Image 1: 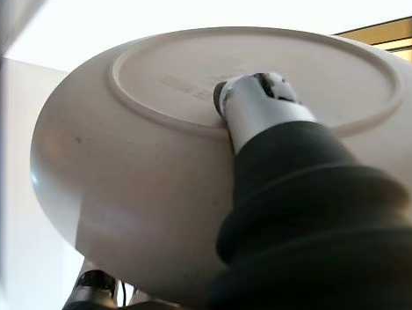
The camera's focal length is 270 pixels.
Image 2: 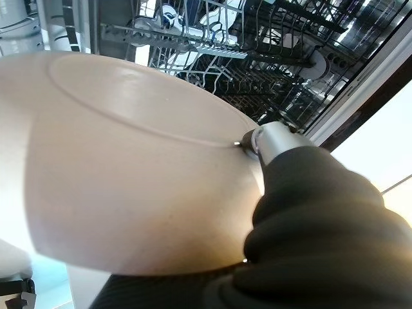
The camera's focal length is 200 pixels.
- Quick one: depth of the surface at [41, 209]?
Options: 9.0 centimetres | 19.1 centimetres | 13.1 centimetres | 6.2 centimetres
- 6.2 centimetres
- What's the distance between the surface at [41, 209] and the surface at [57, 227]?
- 0.8 centimetres
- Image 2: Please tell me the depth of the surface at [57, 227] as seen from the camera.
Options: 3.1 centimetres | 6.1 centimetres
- 6.1 centimetres
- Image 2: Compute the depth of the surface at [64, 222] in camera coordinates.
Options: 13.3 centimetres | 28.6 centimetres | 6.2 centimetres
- 6.2 centimetres
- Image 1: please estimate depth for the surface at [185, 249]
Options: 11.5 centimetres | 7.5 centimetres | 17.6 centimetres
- 7.5 centimetres
